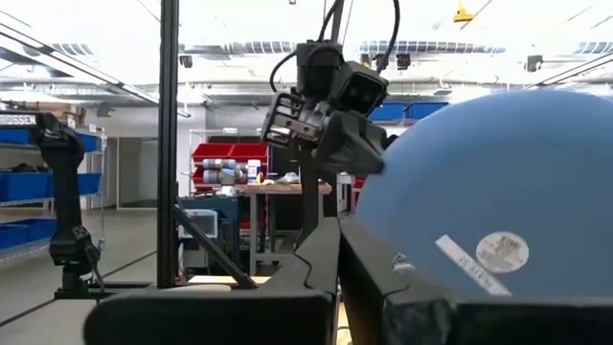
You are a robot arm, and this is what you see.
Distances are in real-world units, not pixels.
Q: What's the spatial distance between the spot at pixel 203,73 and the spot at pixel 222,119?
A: 0.80 m.
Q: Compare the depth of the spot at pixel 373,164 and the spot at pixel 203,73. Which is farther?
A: The spot at pixel 203,73.
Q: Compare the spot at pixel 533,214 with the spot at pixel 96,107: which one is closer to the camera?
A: The spot at pixel 533,214.
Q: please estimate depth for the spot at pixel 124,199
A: 5.28 m.
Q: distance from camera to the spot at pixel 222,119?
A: 5.25 m.
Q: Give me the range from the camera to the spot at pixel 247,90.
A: 5.12 m.
